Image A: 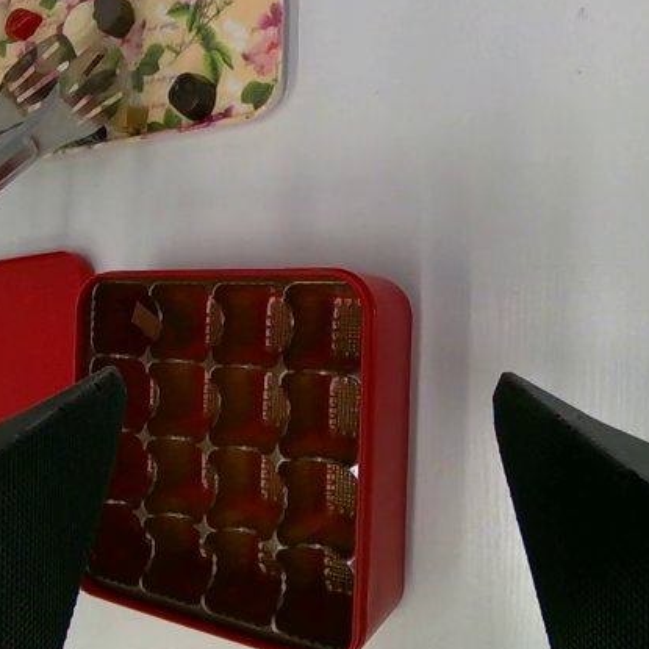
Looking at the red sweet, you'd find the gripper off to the right in this shot.
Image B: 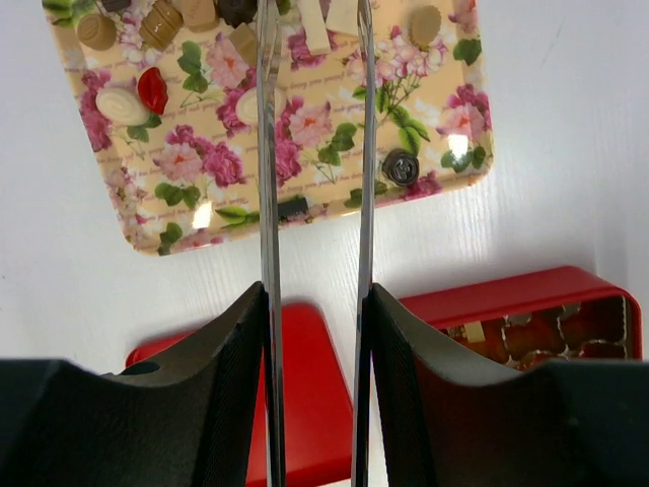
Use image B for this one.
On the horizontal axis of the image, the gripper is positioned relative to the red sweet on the right.
